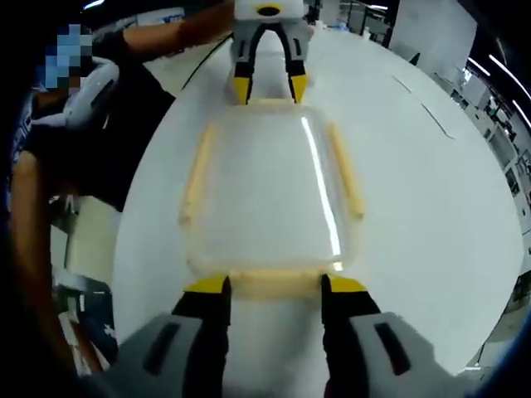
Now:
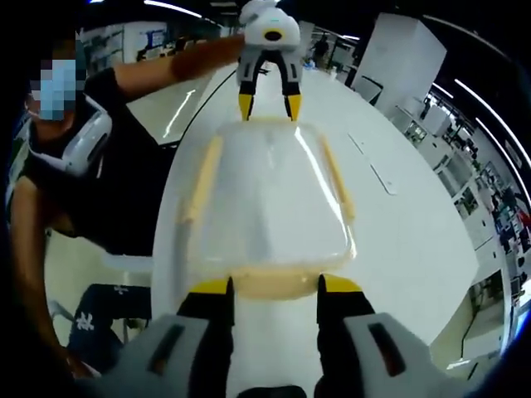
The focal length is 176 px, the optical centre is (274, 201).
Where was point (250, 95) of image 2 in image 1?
moved
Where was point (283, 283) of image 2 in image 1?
moved
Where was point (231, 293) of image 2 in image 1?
on the gripper
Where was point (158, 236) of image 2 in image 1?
[145, 162]
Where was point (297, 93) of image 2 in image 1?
moved
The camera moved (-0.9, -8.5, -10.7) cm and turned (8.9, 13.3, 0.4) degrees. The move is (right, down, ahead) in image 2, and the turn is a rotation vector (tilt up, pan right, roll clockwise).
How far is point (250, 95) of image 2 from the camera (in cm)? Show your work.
In image 1: it moved, so can't triangulate
Depth ≈ 21.6 cm
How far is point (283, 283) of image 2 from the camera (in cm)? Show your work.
In image 1: it moved, so can't triangulate
Depth ≈ 11.4 cm
